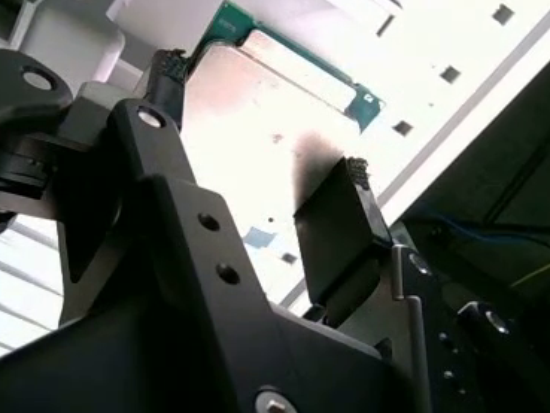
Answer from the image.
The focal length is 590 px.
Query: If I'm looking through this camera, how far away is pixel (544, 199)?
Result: ~135.4 centimeters
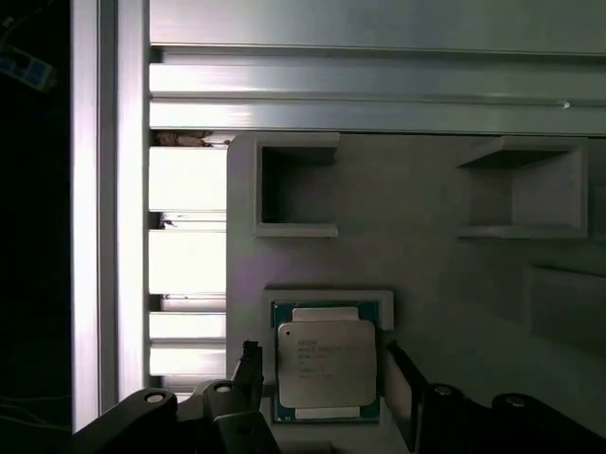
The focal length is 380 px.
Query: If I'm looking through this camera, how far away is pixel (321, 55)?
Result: ~18.0 centimeters
